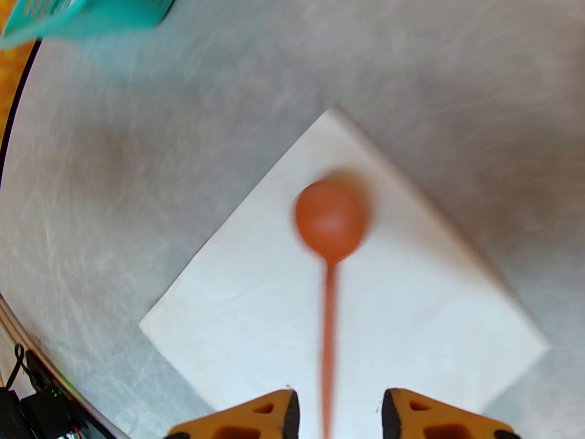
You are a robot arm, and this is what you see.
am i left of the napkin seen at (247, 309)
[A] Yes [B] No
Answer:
[B]
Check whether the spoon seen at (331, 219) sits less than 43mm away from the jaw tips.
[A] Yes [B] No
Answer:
[B]
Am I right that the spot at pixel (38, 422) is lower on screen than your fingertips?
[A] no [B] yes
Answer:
[B]
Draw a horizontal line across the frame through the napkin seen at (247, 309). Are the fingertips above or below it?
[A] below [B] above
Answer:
[A]
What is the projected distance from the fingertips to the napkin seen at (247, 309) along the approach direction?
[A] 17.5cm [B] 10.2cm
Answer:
[B]
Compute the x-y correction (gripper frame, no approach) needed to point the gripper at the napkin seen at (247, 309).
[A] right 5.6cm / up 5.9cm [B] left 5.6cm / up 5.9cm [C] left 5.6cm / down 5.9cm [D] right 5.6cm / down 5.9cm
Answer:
[C]
